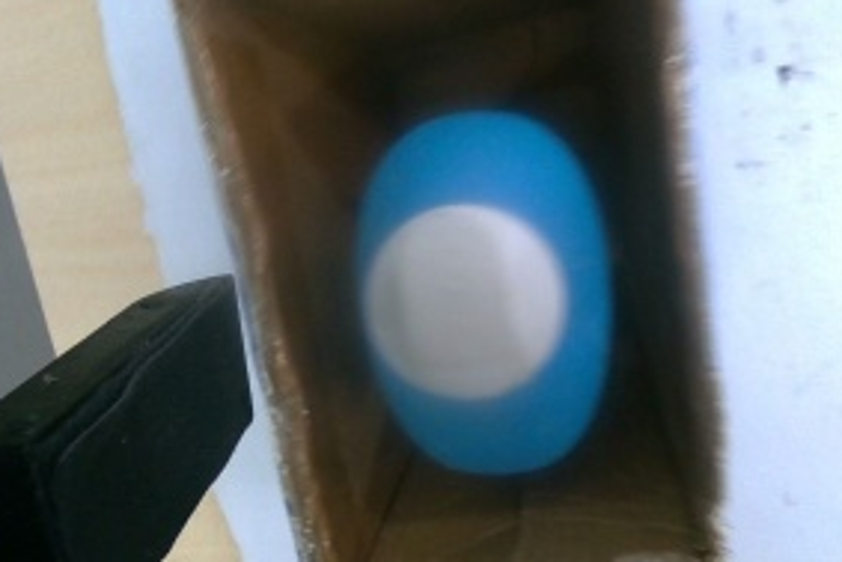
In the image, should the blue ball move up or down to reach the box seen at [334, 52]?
up
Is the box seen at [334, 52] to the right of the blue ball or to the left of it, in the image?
left
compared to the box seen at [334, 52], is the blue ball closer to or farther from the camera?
closer
